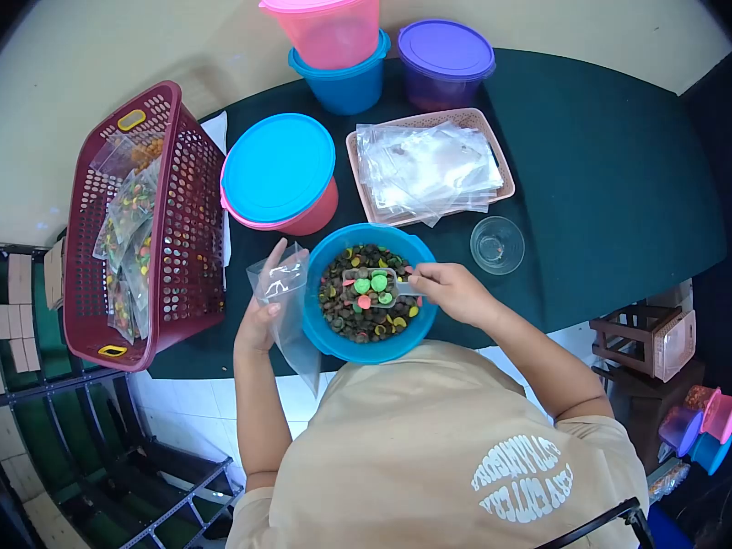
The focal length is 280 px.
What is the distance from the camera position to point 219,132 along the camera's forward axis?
666 mm

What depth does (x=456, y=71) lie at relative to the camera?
42.7 cm

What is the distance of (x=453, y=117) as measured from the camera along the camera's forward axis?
0.554m

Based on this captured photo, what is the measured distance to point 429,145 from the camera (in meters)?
0.560

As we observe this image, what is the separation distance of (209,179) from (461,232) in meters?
0.580

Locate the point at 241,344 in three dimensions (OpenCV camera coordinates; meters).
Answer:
(-0.174, 0.096, 0.355)

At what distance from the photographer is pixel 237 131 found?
2.171 ft

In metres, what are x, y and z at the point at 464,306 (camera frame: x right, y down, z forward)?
(0.118, 0.038, 0.320)

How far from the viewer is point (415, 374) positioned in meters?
0.348

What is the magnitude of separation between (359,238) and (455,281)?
0.257m

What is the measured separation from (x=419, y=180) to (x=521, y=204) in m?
0.245

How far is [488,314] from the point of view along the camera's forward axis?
0.310m

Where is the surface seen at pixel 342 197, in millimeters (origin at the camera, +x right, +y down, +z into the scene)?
(-56, -190, 670)

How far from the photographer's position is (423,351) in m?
0.413

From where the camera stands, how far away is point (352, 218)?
67.5 cm
